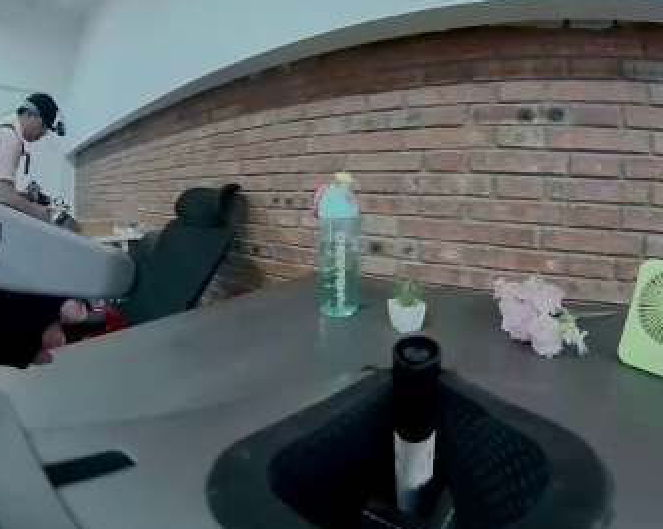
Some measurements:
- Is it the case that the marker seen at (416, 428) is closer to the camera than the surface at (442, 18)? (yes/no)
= yes
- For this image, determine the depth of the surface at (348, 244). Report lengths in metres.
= 0.561
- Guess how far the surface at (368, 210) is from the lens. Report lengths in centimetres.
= 84.7
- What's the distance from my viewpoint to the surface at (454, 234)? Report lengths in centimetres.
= 70.1
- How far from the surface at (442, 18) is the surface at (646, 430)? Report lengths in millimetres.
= 847
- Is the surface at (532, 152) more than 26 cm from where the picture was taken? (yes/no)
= yes
